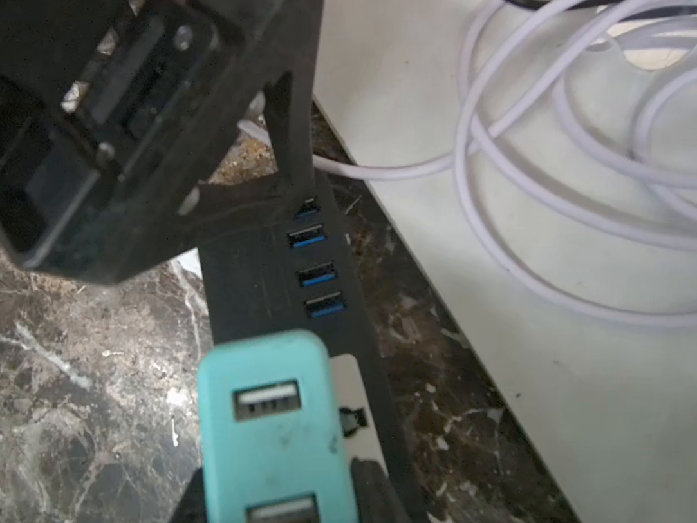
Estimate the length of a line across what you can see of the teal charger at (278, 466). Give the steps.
True size ≈ 2.4 cm
Opposite edges: (203, 478), (345, 456)
Size in pixels = √((345 - 203)² + (478 - 456)²) = 144 px
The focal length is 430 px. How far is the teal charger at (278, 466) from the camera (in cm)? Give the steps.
Distance from the camera = focal length × true size / size in pixels = 430 × 2.4 / 144 = 7.2 cm
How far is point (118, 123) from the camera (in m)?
0.071
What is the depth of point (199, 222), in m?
0.097
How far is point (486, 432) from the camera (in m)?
0.155
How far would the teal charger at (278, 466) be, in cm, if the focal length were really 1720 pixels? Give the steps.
Distance from the camera = focal length × true size / size in pixels = 1720 × 2.4 / 144 = 28.7 cm
